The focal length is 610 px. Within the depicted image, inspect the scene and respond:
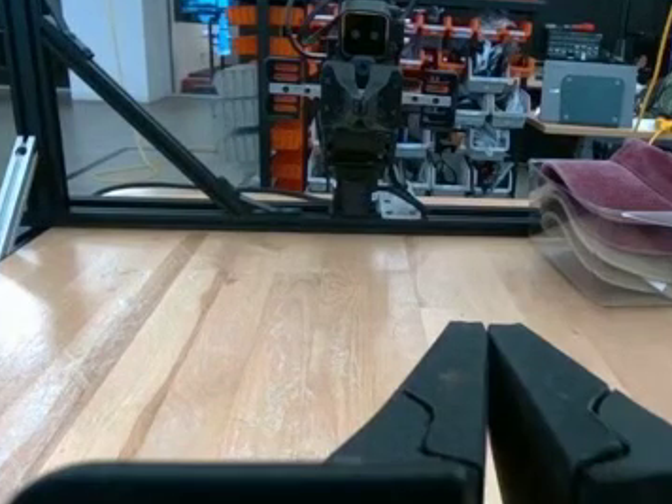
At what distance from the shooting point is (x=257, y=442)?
0.390 m

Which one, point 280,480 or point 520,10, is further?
point 520,10

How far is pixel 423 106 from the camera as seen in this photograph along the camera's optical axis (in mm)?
2454

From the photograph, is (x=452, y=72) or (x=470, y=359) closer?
(x=470, y=359)

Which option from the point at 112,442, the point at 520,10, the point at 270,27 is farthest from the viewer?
the point at 270,27

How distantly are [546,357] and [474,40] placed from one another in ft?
7.997

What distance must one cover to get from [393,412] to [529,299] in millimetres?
554

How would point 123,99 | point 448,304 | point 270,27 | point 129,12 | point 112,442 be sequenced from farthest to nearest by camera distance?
1. point 129,12
2. point 270,27
3. point 123,99
4. point 448,304
5. point 112,442

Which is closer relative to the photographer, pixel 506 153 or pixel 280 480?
pixel 280 480

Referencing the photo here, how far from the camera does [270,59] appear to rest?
2840 millimetres

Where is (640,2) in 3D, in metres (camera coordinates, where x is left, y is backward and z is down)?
(-2.261, -4.190, -1.854)

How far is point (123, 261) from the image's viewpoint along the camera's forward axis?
67.7 centimetres

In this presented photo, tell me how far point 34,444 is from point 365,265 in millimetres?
361

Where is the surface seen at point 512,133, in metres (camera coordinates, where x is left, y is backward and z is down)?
(-0.723, -2.405, -0.485)

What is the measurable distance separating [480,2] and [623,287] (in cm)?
198.4

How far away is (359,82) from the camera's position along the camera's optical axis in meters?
0.573

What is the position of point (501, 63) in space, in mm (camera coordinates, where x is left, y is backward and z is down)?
(-649, -2302, -739)

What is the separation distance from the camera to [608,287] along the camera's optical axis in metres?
0.604

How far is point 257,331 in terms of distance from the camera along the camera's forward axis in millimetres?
529

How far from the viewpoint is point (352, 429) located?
401 mm

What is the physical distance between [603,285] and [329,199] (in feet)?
1.258

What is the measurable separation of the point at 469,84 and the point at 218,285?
75.84 inches

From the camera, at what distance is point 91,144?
4440 mm
